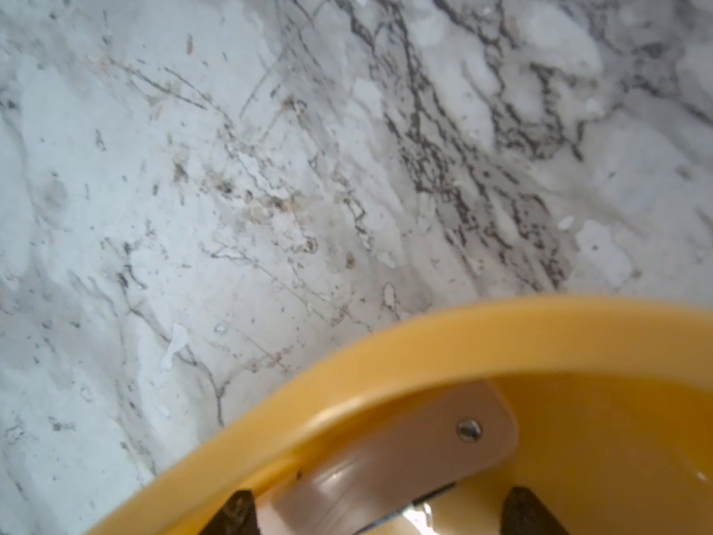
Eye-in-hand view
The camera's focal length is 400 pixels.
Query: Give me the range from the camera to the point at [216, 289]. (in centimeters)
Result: 11.8 centimeters.
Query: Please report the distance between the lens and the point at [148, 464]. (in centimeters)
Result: 12.9 centimeters.
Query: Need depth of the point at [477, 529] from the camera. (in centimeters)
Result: 9.9 centimeters.
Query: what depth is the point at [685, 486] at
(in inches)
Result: 3.4 inches.
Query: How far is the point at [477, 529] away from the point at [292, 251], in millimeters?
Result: 84 millimeters.
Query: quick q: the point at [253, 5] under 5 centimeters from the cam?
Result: Nope.
